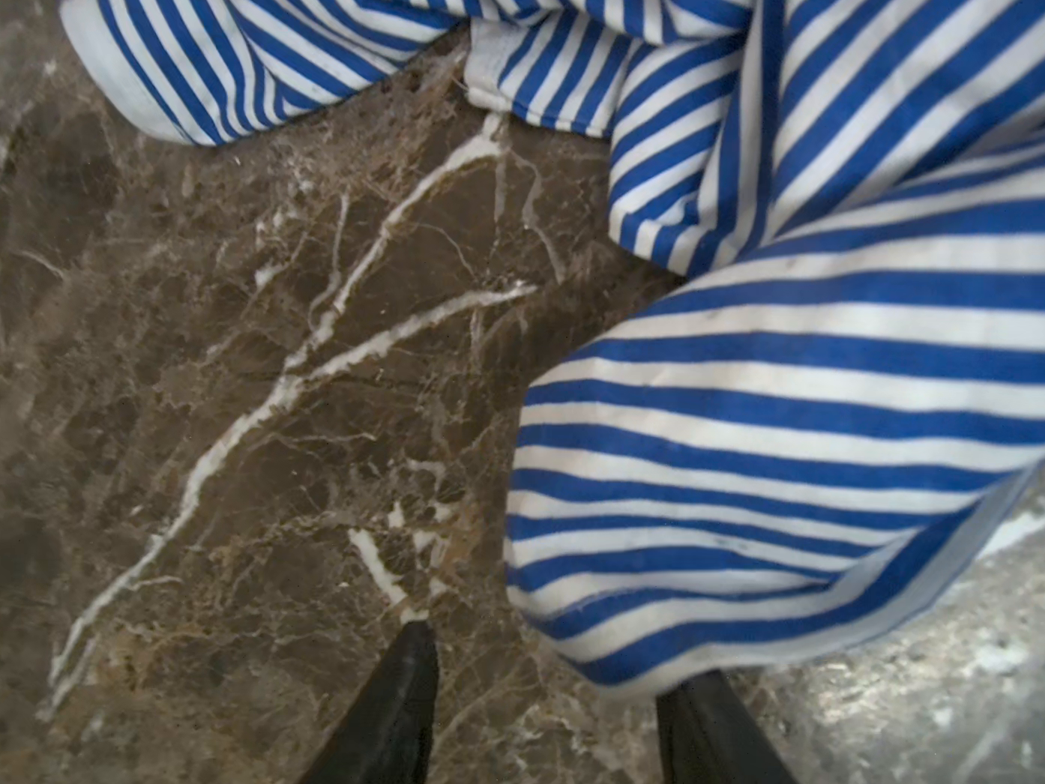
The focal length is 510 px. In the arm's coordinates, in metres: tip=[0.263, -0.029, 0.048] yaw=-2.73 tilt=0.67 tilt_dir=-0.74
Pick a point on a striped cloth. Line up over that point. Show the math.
Striped cloth: pixel (934, 122)
Where the gripper would land: (593, 582)
Error right in the picture ≈ 0.065 m
Error up in the picture ≈ 0.080 m
Picture right, in the arm's axes = (cos(yaw), sin(yaw)) = (cos(-2.73), sin(-2.73)) = (-0.916, -0.400)
Picture up, in the arm's axes = (-sin(yaw), cos(yaw)) = (0.400, -0.916)
Move = error right × picture right + error up × picture up = 0.065 × (-0.916, -0.400) + 0.080 × (0.400, -0.916) = (-0.028, -0.099) m
New position = tip + move = (0.263, -0.029) + (-0.028, -0.099) = (0.235, -0.128) m
Length of the move = √((-0.028)² + (-0.099)²) = 0.103 m
Already lined up (within 0.02 m)? 0.103 ≥ 0.02, so no
